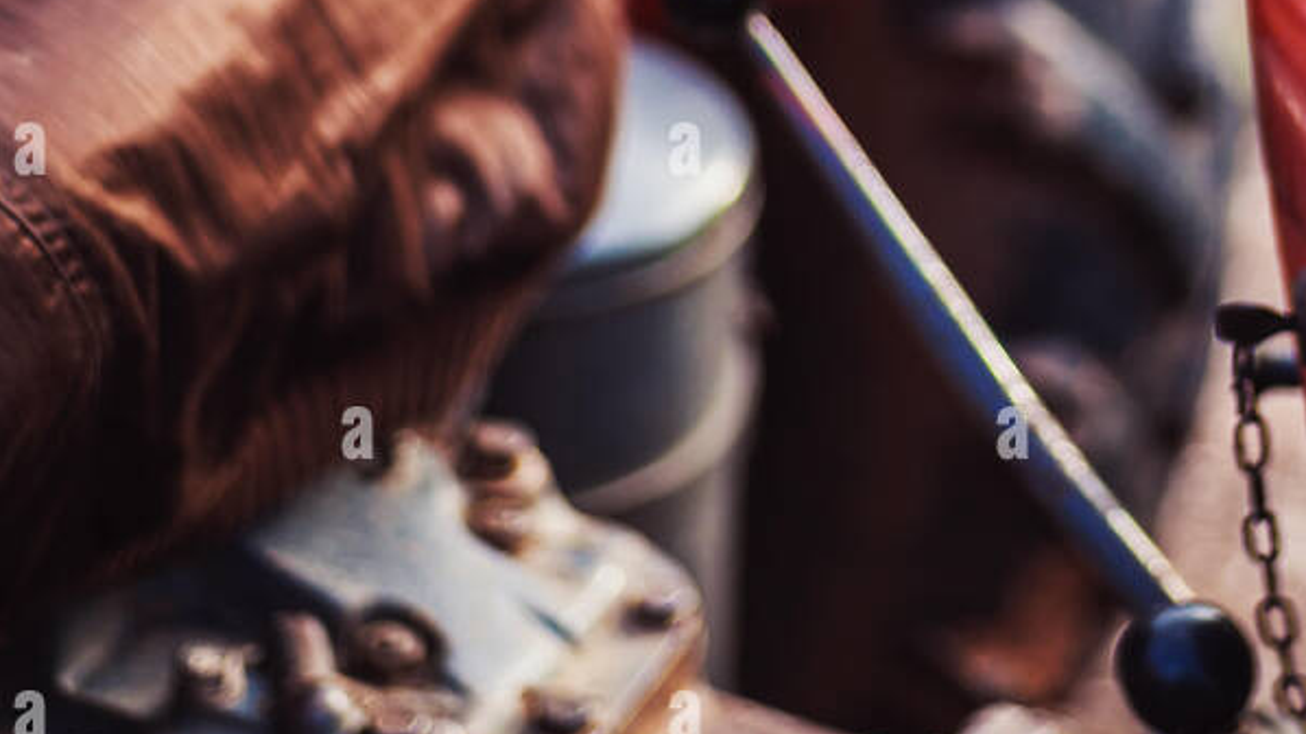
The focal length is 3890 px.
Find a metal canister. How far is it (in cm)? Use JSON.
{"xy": [658, 333], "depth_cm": 146.1}
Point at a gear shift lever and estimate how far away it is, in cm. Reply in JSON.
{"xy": [968, 352], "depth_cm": 109.3}
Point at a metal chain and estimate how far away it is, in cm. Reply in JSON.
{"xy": [1267, 562], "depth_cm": 106.4}
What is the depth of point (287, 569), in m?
1.192
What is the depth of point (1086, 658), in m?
1.633
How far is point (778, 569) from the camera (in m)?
1.632
